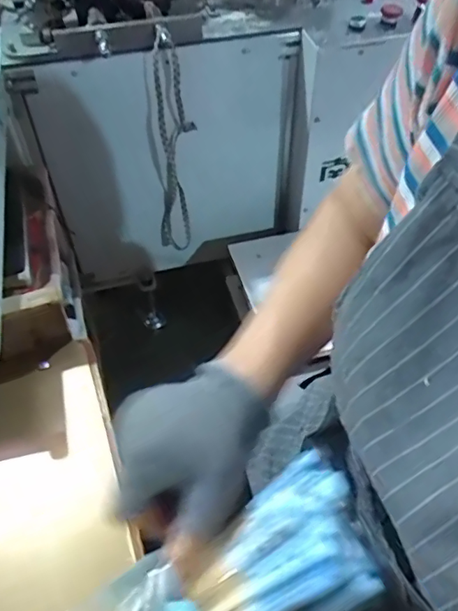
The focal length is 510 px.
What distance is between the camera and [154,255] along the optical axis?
45.92 inches

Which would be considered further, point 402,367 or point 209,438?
point 209,438

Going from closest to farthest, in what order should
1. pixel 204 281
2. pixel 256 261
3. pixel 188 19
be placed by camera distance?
pixel 188 19 < pixel 256 261 < pixel 204 281

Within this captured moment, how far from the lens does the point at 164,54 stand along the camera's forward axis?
812mm

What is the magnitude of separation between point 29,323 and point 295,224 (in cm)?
68.6

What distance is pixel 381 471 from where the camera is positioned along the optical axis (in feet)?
0.79

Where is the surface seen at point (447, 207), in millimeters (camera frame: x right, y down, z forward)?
(97, -44, 227)

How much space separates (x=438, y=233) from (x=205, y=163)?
2.661 feet

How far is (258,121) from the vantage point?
99.7cm

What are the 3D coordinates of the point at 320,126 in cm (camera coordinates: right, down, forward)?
(16.6, -32.7, 92.9)

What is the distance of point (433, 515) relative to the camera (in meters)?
0.22

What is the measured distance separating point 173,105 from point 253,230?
1.171 ft

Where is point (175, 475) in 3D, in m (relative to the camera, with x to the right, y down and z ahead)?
(-0.032, 0.100, 0.301)

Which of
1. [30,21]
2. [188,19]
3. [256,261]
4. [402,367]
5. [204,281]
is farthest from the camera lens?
[204,281]

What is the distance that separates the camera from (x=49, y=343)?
571 millimetres

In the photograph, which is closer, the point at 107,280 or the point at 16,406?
the point at 16,406

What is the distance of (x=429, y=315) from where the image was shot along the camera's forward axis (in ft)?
0.78

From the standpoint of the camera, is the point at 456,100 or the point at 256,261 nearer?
the point at 456,100

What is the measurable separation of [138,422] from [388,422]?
0.15 meters

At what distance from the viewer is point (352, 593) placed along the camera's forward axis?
0.811 ft

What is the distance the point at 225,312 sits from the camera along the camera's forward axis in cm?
129.5

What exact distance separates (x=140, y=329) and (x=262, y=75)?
0.62 meters

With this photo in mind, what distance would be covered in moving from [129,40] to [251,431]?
27.84 inches
